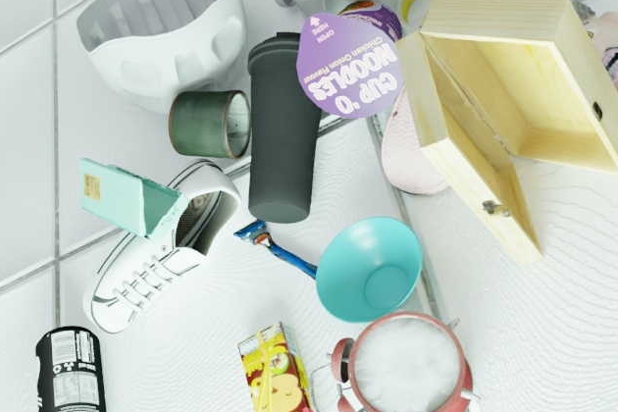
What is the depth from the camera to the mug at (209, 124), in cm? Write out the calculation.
Edges: (168, 124), (251, 124)
Physical size across the view ≈ 10.4 cm
Apparent size = 251 - 168 = 83 px
Focal length ≈ 900 px
Depth = focal length × physical size / apparent size = 900 × 10.4 / 83 = 112.8 cm
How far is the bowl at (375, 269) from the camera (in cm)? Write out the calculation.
Edges: (316, 269), (422, 269)
Physical size across the view ≈ 11.1 cm
Apparent size = 422 - 316 = 106 px
Depth = focal length × physical size / apparent size = 900 × 11.1 / 106 = 94.2 cm
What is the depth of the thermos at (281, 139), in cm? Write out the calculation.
Edges: (284, 32), (284, 223)
Physical size across the view ≈ 23.2 cm
Apparent size = 223 - 32 = 191 px
Depth = focal length × physical size / apparent size = 900 × 23.2 / 191 = 109.3 cm
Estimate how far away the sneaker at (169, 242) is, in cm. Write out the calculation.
Edges: (227, 176), (96, 326)
Physical size across the view ≈ 24.2 cm
Apparent size = √((227 - 96)² + (326 - 176)²) = 199 px
Depth = focal length × physical size / apparent size = 900 × 24.2 / 199 = 109.4 cm
